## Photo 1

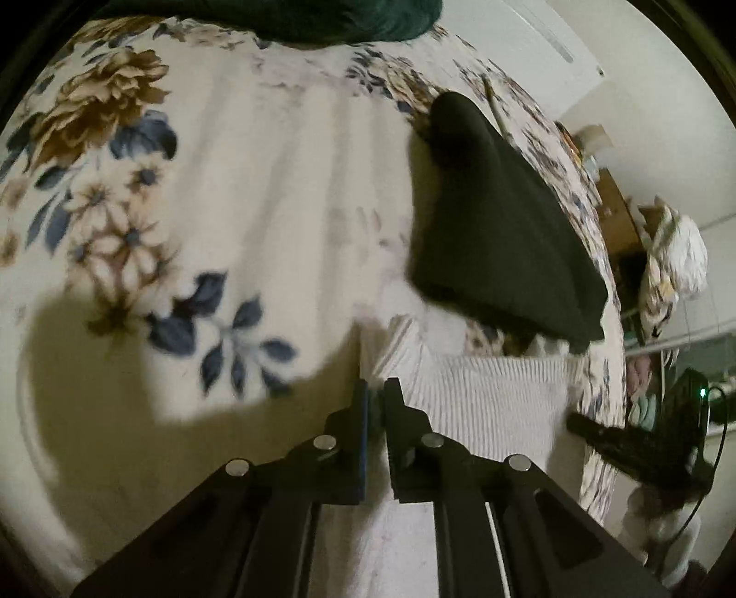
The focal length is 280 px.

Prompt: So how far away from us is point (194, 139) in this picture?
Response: 128 mm

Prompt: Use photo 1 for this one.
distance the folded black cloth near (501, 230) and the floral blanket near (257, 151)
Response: 184 mm

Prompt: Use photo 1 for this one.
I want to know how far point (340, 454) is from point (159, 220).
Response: 142 mm

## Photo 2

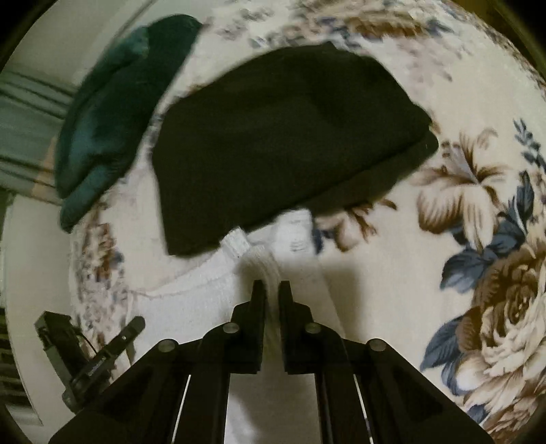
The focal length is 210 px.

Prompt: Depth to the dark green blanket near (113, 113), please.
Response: 284 mm

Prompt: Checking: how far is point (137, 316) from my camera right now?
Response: 219 mm

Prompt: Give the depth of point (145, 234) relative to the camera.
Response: 241 mm

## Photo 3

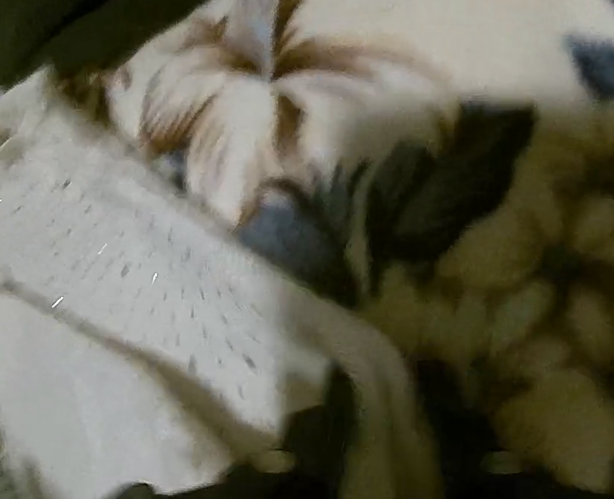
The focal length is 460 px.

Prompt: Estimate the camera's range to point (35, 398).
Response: 169 mm

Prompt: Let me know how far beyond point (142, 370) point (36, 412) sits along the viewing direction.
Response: 39 mm

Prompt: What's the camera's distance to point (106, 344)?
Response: 142 mm

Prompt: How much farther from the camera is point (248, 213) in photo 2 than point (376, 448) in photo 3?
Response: 43 mm

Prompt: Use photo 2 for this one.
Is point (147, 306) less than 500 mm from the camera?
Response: Yes

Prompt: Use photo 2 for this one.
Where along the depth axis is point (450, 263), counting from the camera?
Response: 111 mm

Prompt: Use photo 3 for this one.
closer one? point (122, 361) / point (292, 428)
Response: Point (292, 428)

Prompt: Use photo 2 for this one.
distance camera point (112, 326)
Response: 273 mm

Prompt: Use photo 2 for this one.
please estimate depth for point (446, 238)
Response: 116 mm

